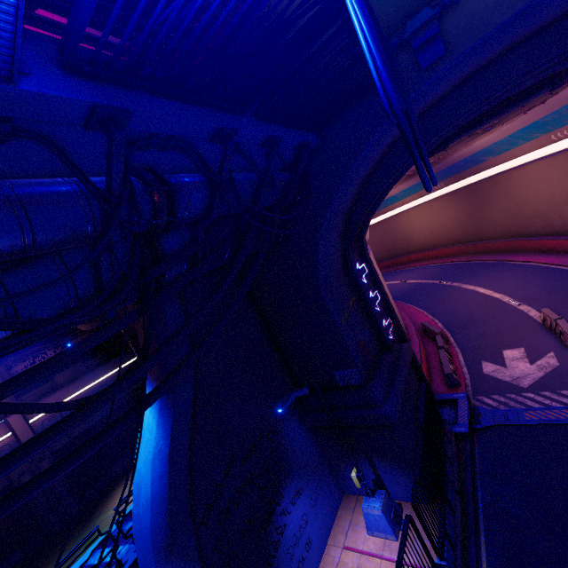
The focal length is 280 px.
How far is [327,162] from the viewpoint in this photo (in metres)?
7.98

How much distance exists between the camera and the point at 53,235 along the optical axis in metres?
3.35

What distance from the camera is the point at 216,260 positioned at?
273 inches

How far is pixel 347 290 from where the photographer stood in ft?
36.0

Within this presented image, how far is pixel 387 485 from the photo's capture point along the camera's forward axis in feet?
34.0

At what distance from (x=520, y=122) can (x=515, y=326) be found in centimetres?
1315

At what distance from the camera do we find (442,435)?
10711 millimetres

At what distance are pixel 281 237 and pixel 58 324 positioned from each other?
726 centimetres

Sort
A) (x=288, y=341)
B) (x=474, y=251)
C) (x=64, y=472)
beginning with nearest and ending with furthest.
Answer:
(x=64, y=472) < (x=288, y=341) < (x=474, y=251)

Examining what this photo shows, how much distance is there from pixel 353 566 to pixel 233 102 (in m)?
13.1

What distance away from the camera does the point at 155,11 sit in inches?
105

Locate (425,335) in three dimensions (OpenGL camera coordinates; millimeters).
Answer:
(10272, -3768, -20609)

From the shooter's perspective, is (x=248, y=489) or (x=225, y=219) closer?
(x=225, y=219)

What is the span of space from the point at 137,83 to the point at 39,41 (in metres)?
0.87

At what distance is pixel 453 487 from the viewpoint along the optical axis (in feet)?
31.0

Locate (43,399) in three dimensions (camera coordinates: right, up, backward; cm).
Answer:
(-925, -444, -1090)

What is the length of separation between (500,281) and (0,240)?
1150 inches

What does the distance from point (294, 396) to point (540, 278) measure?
2281cm

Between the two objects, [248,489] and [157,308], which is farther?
[248,489]

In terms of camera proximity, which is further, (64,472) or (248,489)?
(248,489)

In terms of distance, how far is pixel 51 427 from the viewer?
10.3 feet

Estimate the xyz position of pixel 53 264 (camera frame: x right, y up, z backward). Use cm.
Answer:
(-322, 28, -397)

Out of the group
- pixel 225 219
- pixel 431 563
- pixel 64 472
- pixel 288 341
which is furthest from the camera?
pixel 288 341
